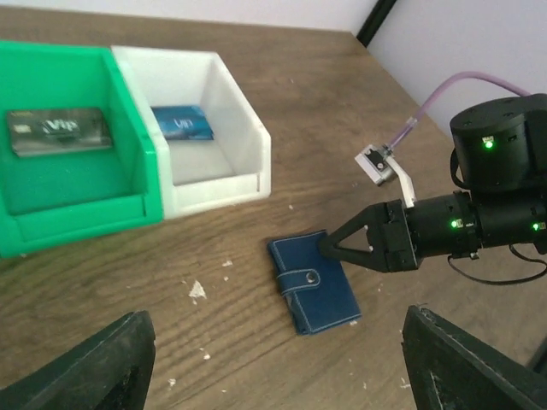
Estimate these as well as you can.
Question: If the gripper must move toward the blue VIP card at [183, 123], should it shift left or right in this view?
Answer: Left

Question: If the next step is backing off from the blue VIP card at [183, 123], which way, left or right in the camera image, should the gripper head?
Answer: Right

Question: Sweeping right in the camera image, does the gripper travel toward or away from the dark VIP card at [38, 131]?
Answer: Away from

